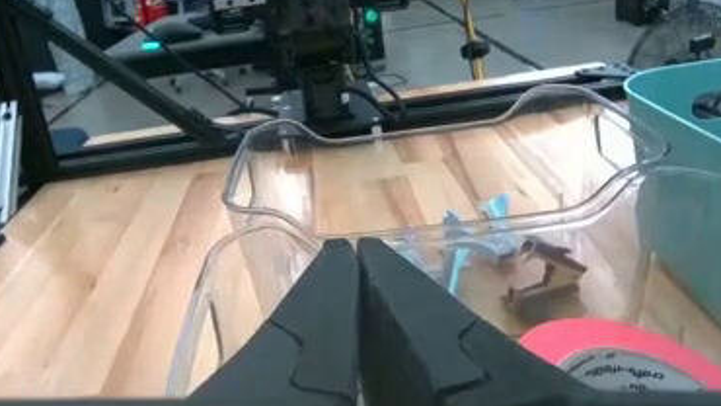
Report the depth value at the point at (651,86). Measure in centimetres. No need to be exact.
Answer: 44 centimetres.
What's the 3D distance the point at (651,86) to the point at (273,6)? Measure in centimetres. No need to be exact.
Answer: 31 centimetres.
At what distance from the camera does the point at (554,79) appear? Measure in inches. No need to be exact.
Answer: 33 inches.
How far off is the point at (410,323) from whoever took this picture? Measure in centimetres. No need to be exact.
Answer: 8 centimetres.
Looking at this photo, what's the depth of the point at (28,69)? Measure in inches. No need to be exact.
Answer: 27 inches.
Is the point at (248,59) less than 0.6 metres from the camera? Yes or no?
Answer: No.
